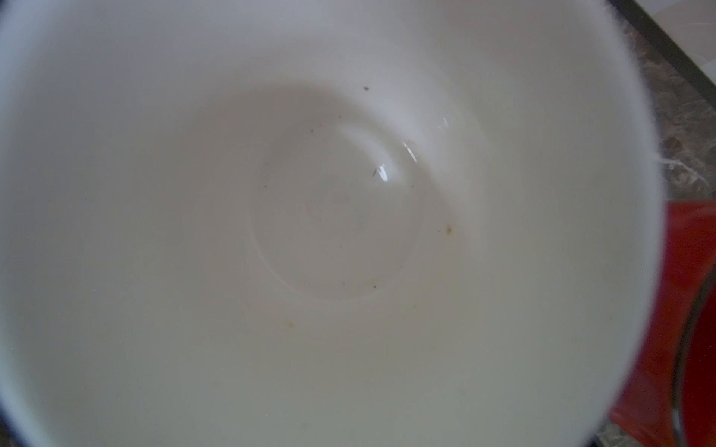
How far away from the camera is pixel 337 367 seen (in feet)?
0.266

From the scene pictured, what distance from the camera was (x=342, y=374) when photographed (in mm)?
78

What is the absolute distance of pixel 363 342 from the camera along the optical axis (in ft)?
0.280

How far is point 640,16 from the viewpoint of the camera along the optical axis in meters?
0.167

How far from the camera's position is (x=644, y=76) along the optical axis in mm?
167

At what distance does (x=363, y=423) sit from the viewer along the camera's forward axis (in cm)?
6.6

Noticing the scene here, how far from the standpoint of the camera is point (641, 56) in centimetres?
16.5

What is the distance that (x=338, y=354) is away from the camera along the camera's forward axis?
8.4 cm
